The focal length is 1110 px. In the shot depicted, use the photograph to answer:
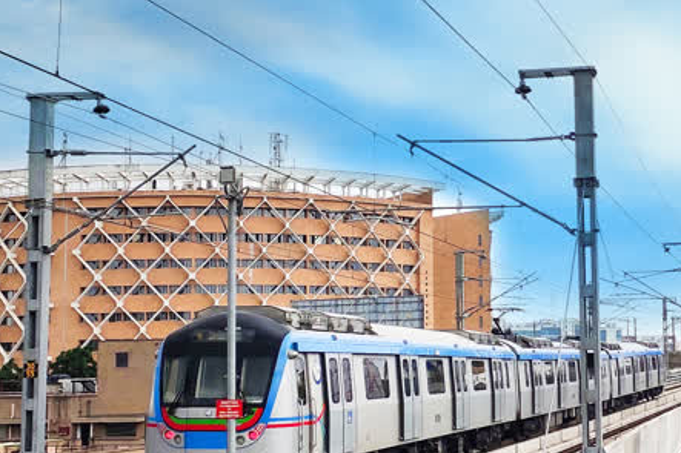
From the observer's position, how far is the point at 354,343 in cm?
2049

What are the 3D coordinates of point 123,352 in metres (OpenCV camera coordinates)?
(-11.55, 6.73, 58.46)

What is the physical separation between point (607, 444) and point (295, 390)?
11.0 metres

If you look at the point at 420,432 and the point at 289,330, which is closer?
the point at 289,330

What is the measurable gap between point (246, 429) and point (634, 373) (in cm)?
3968

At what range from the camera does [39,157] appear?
20057 millimetres

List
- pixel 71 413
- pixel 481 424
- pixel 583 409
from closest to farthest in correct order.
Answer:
pixel 583 409 → pixel 481 424 → pixel 71 413

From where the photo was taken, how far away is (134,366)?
57.5 metres

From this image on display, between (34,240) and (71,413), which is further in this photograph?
(71,413)

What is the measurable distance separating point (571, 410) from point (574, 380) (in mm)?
1465

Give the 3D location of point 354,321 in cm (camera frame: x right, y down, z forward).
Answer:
(27, 187, 2159)

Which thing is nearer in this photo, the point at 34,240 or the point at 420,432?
the point at 34,240

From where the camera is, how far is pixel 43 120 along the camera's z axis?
20334 mm

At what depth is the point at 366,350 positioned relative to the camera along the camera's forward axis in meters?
21.0

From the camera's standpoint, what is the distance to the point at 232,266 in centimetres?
1625

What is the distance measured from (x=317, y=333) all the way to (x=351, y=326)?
2.44 metres

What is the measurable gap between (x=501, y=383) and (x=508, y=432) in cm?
356

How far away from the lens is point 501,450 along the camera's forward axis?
86.9 ft

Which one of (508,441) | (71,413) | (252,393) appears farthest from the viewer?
(71,413)

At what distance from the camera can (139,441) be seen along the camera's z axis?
5079 centimetres

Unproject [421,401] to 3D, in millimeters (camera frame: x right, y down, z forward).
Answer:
(1766, 3810, 24012)

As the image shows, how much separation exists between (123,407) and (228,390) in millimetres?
43408

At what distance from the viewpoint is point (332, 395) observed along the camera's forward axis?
19.1m
